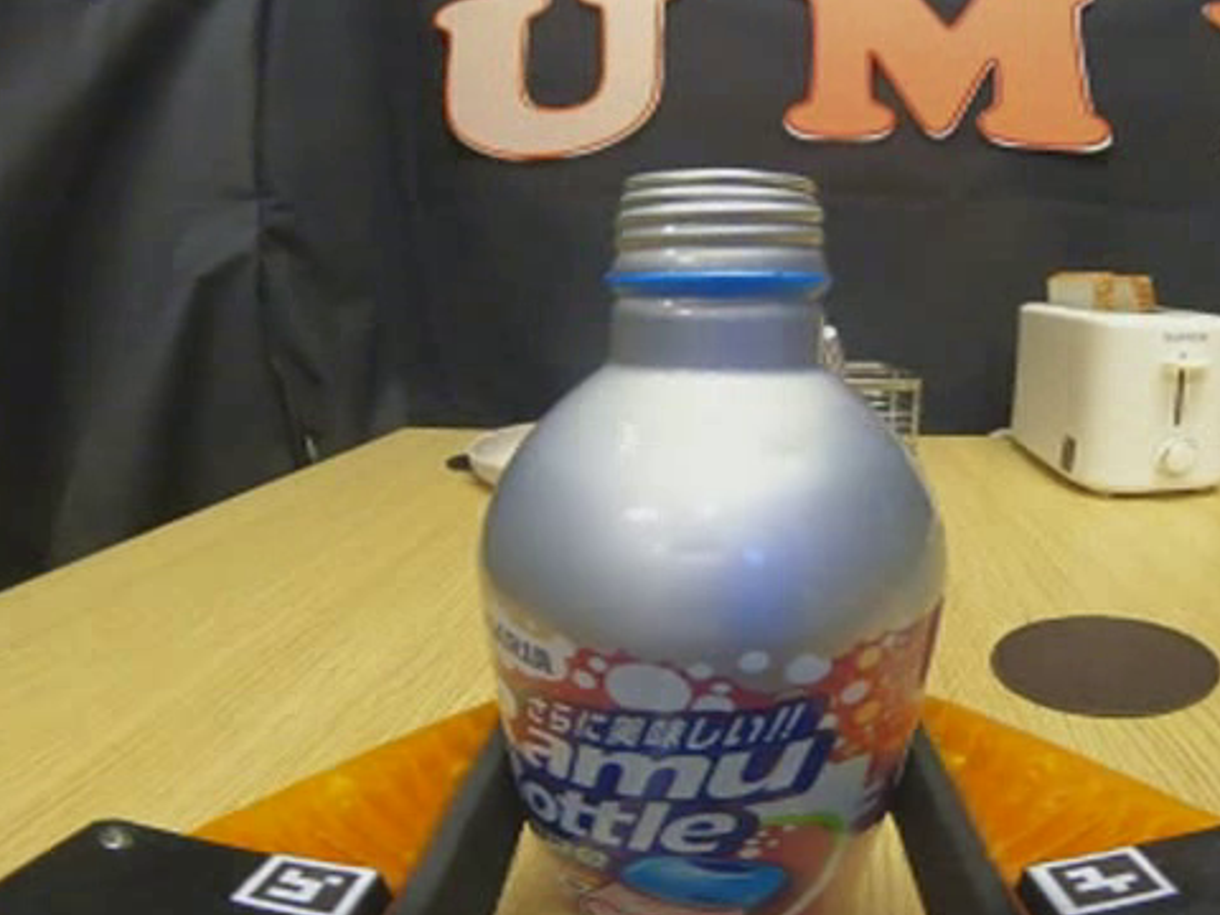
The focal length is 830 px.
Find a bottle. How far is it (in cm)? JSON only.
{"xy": [712, 532], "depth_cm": 9.4}
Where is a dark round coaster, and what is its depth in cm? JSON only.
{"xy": [1084, 667], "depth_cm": 29.2}
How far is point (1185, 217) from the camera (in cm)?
75.1
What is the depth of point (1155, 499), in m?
0.515
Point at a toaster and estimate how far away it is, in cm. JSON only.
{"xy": [1119, 374], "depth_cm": 50.9}
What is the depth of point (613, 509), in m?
0.097
